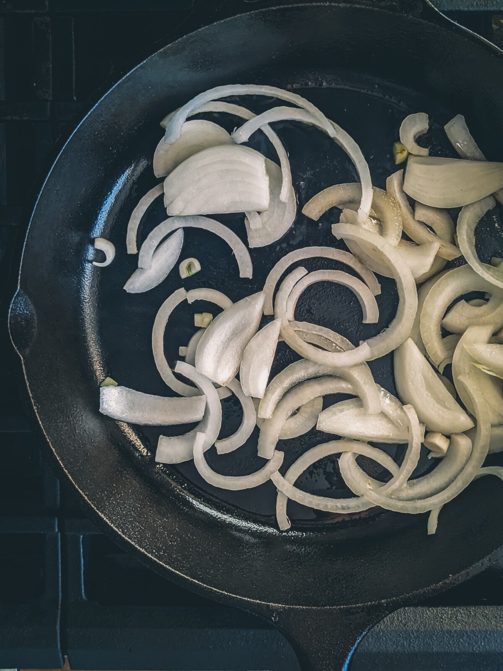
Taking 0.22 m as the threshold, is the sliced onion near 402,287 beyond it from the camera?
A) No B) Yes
B
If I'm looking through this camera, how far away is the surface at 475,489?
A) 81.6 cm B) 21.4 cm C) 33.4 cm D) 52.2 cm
C
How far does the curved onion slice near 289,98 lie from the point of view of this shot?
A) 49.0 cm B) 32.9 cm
B
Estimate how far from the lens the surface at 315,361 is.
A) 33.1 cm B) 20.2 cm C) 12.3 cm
A
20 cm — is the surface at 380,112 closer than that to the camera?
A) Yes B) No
B
